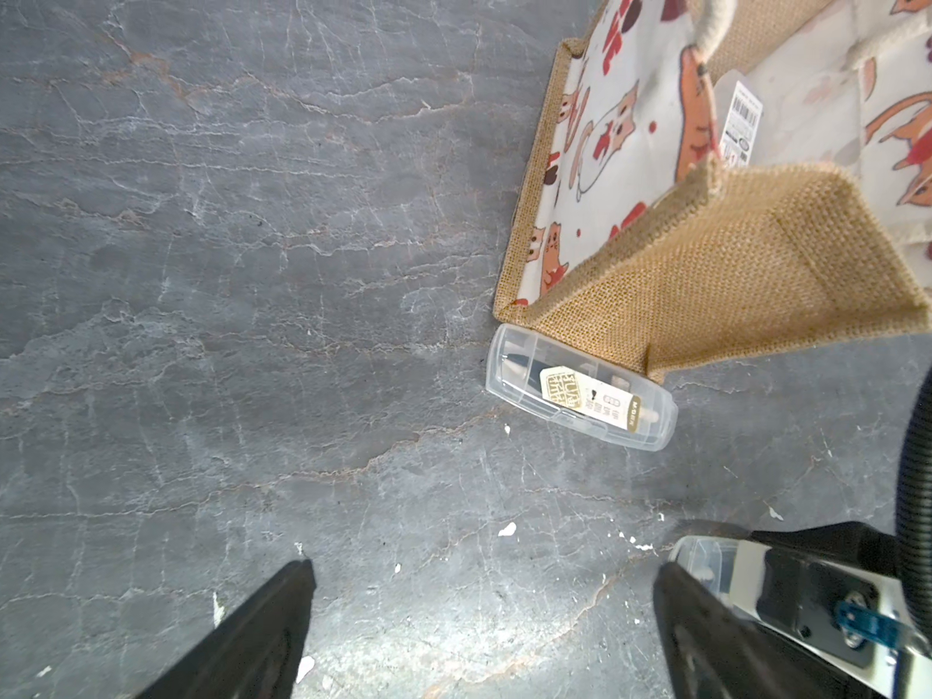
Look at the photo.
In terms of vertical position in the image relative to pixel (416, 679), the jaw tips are further up.
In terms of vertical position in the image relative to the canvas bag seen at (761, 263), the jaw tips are further down.
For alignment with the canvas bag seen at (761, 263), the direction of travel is right.
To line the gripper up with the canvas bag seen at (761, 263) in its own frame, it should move 127 mm right and 41 mm up.
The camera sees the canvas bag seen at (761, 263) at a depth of 179 mm.
